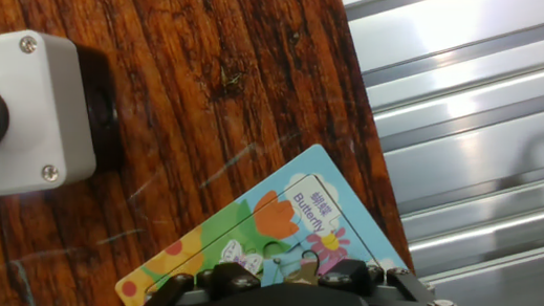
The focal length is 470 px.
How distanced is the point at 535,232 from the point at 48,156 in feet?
0.86

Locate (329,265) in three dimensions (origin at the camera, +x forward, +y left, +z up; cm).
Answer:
(27.6, -3.4, -6.5)

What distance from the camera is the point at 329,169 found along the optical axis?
0.27 metres

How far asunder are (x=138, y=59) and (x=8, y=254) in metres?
0.14

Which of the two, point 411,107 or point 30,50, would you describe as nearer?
point 30,50

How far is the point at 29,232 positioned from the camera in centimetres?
29.4

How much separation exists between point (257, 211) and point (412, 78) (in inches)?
4.68

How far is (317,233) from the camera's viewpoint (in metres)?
0.28

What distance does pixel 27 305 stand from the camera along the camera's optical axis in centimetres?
29.8

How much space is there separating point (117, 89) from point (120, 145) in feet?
0.11

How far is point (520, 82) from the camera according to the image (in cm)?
26.4

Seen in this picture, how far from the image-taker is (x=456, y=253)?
27.6 cm

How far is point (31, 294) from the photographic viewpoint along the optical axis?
0.30 meters

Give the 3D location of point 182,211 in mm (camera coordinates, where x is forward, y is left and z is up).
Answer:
(285, 53, -34)

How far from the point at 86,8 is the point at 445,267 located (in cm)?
25.9

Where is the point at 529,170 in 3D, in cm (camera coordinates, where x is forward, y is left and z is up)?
(26.8, -14.9, -1.0)

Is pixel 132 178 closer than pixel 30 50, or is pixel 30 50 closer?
pixel 30 50

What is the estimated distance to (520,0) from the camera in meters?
0.26

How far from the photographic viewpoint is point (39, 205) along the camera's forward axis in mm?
292

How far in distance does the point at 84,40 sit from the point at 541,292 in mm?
305

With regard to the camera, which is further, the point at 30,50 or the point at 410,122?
the point at 410,122
